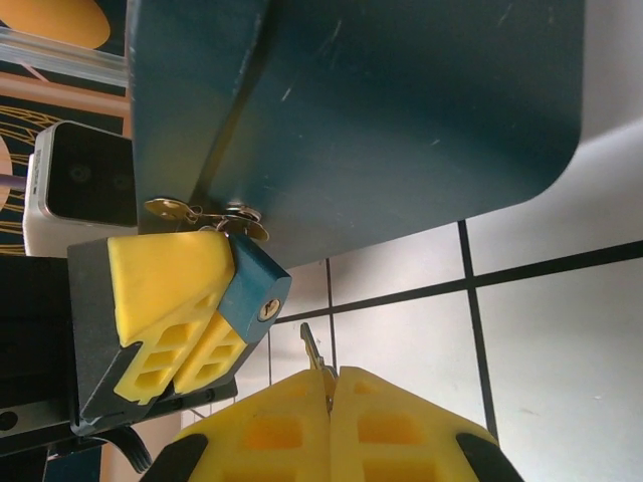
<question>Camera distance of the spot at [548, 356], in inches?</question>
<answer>Roughly 4.4 inches from the viewpoint.</answer>
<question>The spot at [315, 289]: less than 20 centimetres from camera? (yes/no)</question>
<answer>no</answer>
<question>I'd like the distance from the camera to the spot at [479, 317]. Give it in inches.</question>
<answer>It's roughly 5.2 inches from the lens.</answer>
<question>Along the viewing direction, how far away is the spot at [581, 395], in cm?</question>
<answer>10.2 centimetres from the camera.</answer>
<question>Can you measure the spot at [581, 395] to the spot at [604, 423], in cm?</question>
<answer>Somewhere around 0.8 centimetres.</answer>
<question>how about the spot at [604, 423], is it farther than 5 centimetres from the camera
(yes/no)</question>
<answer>yes</answer>
